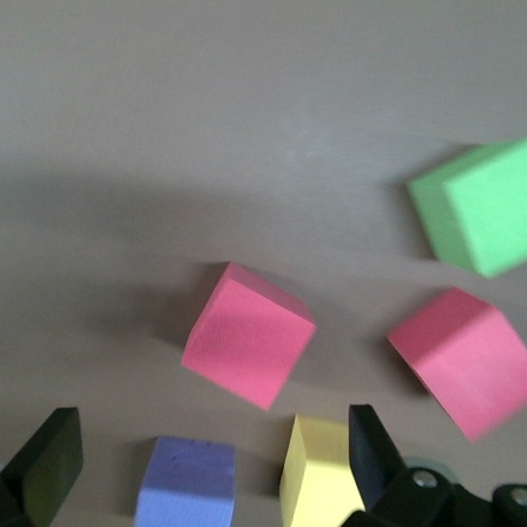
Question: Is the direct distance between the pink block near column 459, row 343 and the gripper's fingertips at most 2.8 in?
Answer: No

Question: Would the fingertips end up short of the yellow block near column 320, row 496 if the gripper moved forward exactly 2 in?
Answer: Yes

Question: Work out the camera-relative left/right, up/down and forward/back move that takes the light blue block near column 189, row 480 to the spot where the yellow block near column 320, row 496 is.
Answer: 3.2 in to the right, then 0.0 in down, then 0.7 in back

